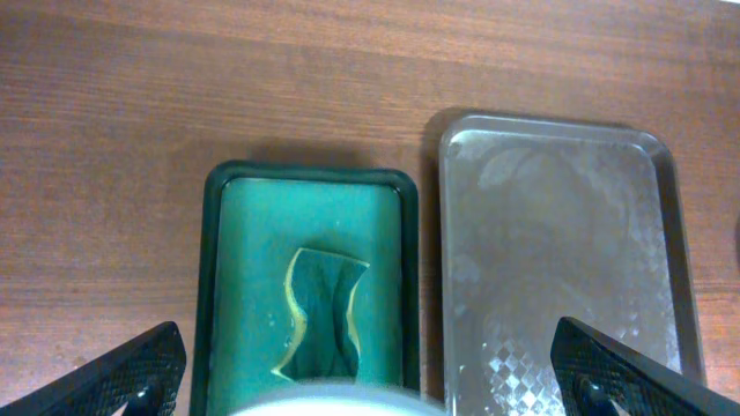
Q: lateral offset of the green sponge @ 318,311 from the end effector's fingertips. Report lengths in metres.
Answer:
To line the gripper up with the green sponge @ 318,311, it needs to move 0.046 m left.
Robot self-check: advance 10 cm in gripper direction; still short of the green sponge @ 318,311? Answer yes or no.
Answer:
yes
